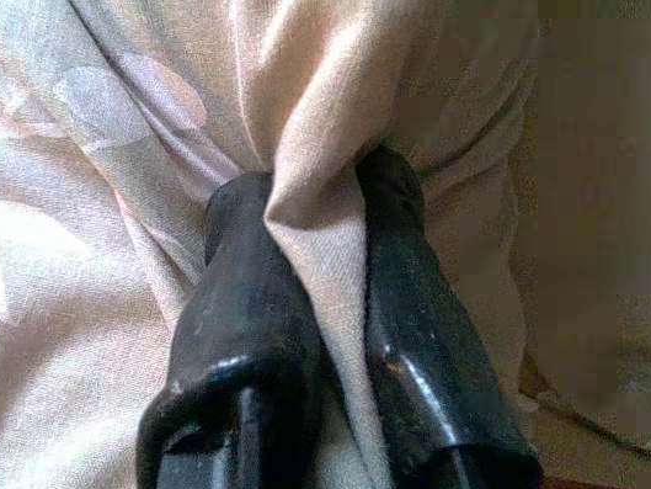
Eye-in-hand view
<question>What's the depth of the point at (3, 320) in this frame in centimetres? Tell me briefly.</question>
<answer>About 7.9 cm.</answer>
<question>Which of these is closer to the viewer: the point at (180, 121) or the point at (395, 311)? Tell me briefly.</question>
<answer>The point at (395, 311), it seems.</answer>
<question>Looking at this photo, what's the depth of the point at (409, 182) in centimetres? Tell me briefly.</question>
<answer>Depth: 7.2 cm.</answer>
<question>Taking 15 cm as the threshold, is the point at (278, 0) beyond it from the camera? Return a boolean.</question>
<answer>False</answer>
<question>What's the depth to the point at (127, 277) in centimetres? Tell me briefly.</question>
<answer>Roughly 8.4 cm.</answer>
<question>Find the depth of the point at (118, 222). Measure in centimetres. Tell me briefly.</question>
<answer>I'd say 8.8 cm.</answer>
<question>Estimate the true distance between the point at (180, 121) and the point at (278, 0). Measure in centimetres. Tell me briefly.</question>
<answer>About 3.0 cm, straight-line.</answer>
<question>I'm wondering how far the point at (395, 311) is from the point at (409, 182). Measure in centimetres. Tell me briefly.</question>
<answer>Looks like 2.3 cm.</answer>
